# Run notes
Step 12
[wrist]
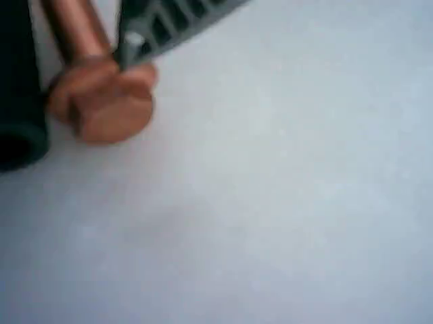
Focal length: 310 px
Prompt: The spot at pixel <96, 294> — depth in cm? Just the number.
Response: 19.2

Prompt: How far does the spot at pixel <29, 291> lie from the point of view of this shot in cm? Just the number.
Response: 19.2

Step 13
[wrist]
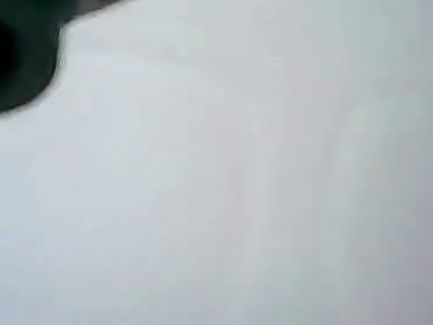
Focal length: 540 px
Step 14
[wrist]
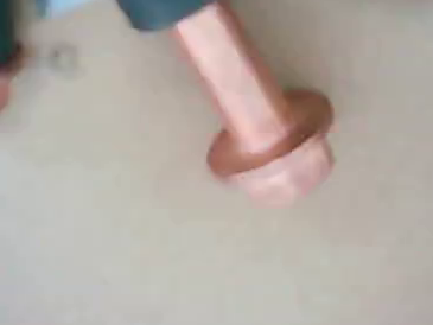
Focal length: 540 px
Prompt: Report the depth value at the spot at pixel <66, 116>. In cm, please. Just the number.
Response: 22.3

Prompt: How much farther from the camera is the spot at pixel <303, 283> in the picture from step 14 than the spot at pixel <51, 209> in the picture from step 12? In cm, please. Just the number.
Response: 8.0

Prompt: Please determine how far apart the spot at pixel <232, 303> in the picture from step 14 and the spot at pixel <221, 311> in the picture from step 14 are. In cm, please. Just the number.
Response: 0.6

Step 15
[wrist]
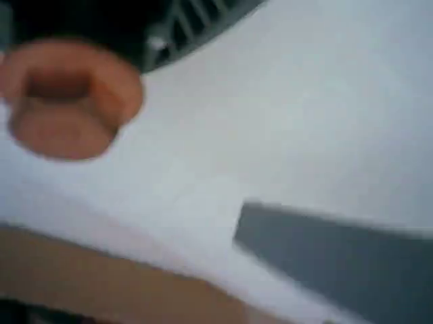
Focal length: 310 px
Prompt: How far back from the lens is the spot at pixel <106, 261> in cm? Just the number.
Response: 26.4

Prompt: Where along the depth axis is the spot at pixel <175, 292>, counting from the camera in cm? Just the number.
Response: 24.3

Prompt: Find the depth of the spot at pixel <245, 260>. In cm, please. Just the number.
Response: 25.9

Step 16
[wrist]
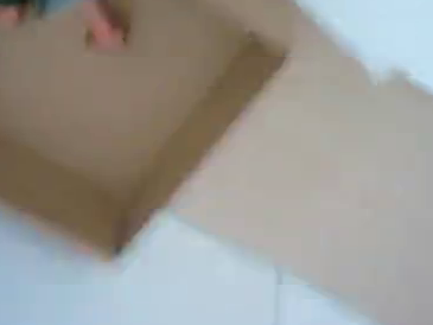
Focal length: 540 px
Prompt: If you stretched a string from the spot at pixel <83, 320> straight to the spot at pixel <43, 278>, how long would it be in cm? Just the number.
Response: 5.7

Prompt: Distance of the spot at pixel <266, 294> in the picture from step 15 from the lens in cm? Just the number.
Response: 24.1

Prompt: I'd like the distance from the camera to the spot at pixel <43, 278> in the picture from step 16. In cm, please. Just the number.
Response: 47.6

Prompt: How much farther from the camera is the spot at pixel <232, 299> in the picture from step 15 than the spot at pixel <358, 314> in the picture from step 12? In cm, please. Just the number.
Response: 4.6

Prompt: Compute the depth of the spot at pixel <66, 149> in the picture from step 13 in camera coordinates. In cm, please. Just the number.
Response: 23.6

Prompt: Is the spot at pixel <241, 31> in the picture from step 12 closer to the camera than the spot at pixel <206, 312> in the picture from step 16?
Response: Yep.

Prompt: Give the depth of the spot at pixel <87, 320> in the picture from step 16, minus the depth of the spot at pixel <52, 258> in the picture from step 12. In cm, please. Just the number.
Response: 27.2

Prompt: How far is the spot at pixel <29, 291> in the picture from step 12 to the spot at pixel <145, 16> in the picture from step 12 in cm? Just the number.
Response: 18.3

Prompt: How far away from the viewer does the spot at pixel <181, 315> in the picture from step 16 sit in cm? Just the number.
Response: 46.6

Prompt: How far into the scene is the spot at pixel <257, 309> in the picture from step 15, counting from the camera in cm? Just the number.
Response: 23.4

